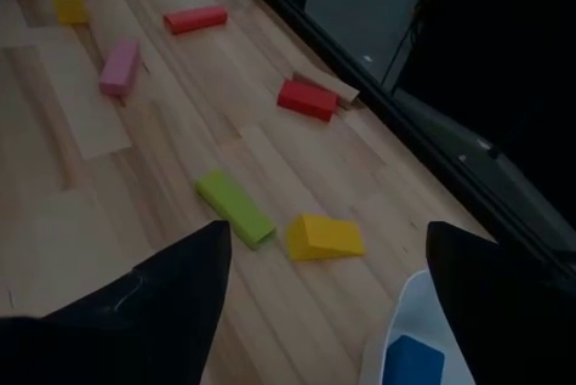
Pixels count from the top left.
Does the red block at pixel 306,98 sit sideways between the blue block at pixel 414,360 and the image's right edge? No.
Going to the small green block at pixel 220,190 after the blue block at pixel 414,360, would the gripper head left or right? Left.
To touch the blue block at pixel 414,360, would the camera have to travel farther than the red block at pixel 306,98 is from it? No.
